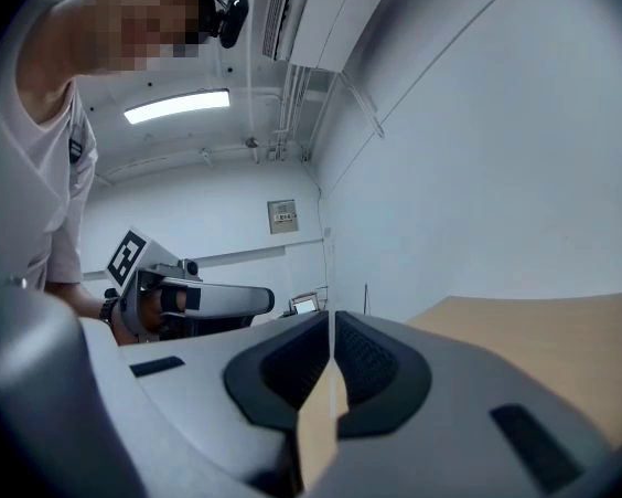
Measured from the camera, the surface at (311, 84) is 1.52 m away.
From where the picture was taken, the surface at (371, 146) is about 1.22 m away.
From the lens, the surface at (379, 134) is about 1.05 m away.
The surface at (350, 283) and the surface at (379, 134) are 1.77 m apart.
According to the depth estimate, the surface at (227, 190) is 2.52 m from the camera.
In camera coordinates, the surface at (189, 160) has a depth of 2.32 m.
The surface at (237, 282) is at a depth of 2.54 m.
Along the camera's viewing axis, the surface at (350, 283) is 2.18 m out.
